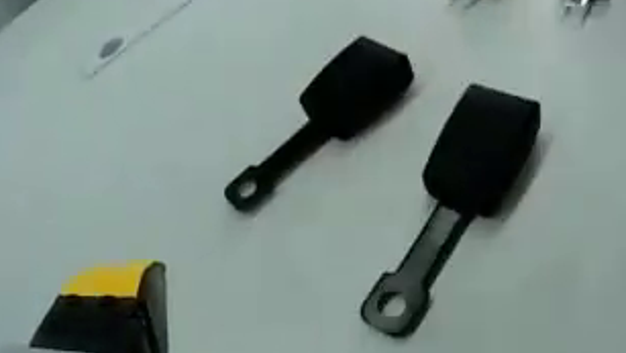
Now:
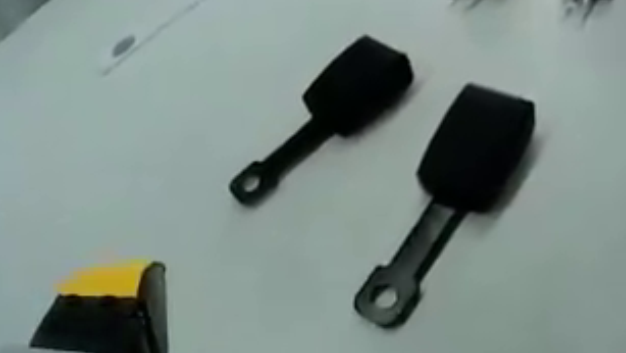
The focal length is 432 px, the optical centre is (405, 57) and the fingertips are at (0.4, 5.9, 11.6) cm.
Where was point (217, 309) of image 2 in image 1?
[214, 316]
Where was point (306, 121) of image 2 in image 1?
[303, 124]
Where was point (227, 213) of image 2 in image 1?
[223, 219]
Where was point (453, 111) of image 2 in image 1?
[457, 112]
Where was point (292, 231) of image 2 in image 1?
[291, 239]
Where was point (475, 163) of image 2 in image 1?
[480, 165]
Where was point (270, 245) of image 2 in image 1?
[268, 253]
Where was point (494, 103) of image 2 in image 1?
[498, 103]
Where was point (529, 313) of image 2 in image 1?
[540, 320]
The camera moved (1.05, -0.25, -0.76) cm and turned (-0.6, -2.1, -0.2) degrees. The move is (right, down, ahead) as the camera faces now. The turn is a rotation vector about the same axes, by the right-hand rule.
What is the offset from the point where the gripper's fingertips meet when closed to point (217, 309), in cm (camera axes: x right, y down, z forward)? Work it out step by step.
Same point in image 1: (214, 316)
Lens distortion: noticeable, but triangulation still works here
Corrected for the turn = (214, 316) rotated by (0.6, 2.1, 0.2) degrees = (233, 305)
Parallax in x = 233 - 217 = 16 px
Pixels from centre = 233 - 405 = -172 px
Depth = (focal length × move right - pixels from centre × move ahead) / parallax = (432 × 1.05 - (-172) × (-0.76)) / 16 = (453.6 - 130.72) / 16 = 322.88 / 16 = 20.2 cm
Right of the camera ≈ -10.9 cm
Down from the camera ≈ 14.5 cm
From the fingertips = (right, down, depth) - fingertips = (-10.9, 14.5, 20.2) - (0.4, 5.9, 11.6) = (-11.3, 8.6, 8.6) cm
Between the fingers? no
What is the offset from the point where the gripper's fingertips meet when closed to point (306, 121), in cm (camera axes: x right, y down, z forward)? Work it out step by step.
Same point in image 1: (303, 124)
Lens distortion: too large to triangulate
Depth by eye ≈ 30.4 cm
Right of the camera ≈ -7.1 cm
Down from the camera ≈ 4.6 cm
From the fingertips = (right, down, depth) - fingertips = (-7.1, 4.6, 30.4) - (0.4, 5.9, 11.6) = (-7.5, -1.3, 18.8) cm
Between the fingers? no
